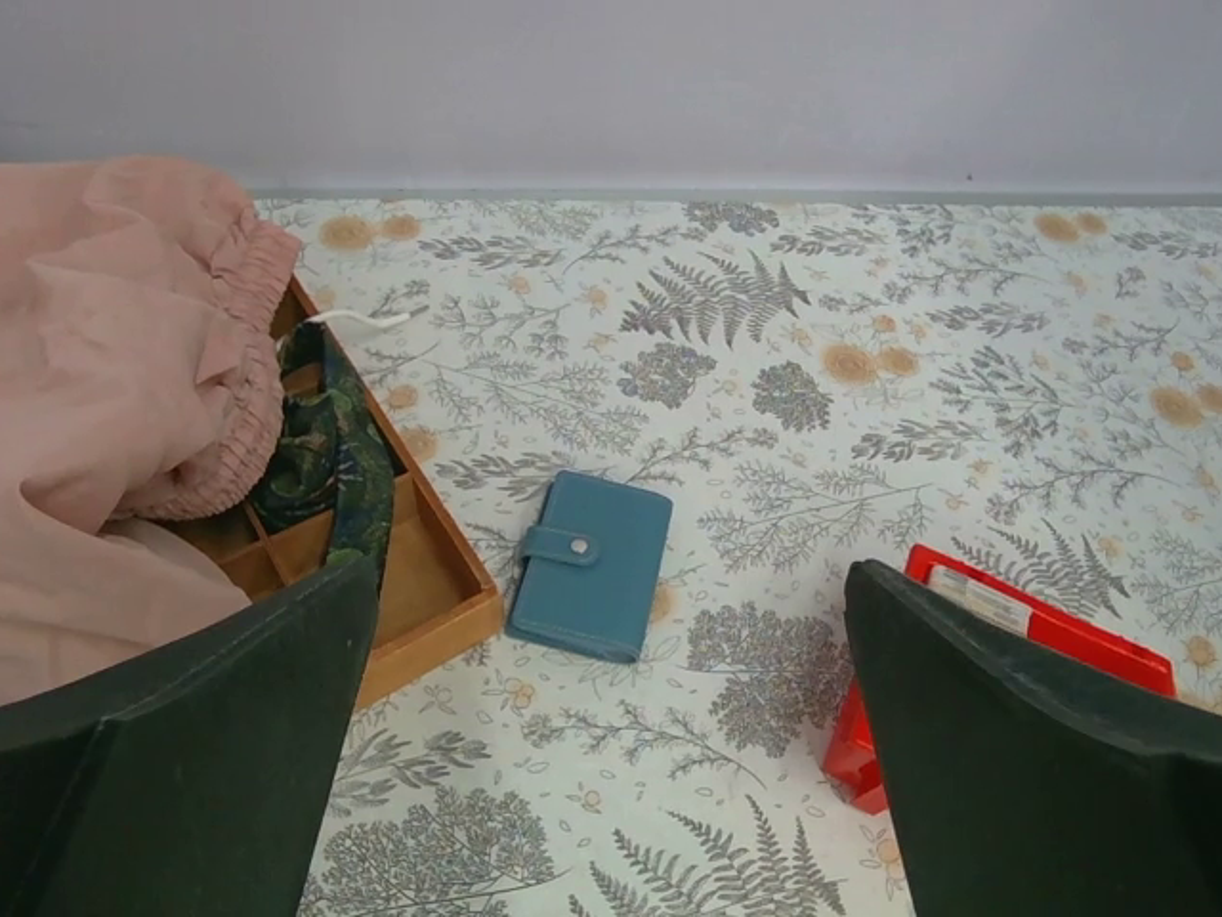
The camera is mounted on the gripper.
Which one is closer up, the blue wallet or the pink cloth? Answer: the pink cloth
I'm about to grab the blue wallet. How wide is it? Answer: approximately 3.1 inches
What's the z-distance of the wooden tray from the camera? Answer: approximately 18.1 inches
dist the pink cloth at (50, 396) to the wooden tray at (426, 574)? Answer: approximately 7.9 inches
